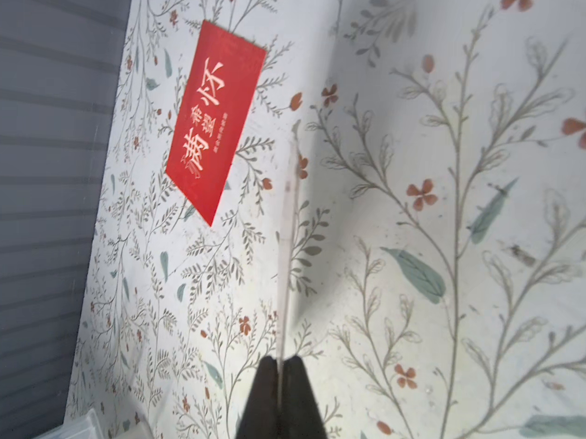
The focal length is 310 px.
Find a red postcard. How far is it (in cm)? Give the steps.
Pixel: (226, 70)
Endpoints: (188, 199), (235, 35)
Span in the image = sqrt((235 - 188)^2 + (199 - 35)^2) = 171 px
Physical span ≈ 14.1 cm
Depth = focal length * physical span / span in the image = 310 * 14.1 / 171 = 25.6 cm
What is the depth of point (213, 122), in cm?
26.5
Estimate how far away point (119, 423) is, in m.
0.44
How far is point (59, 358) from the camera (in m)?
0.63
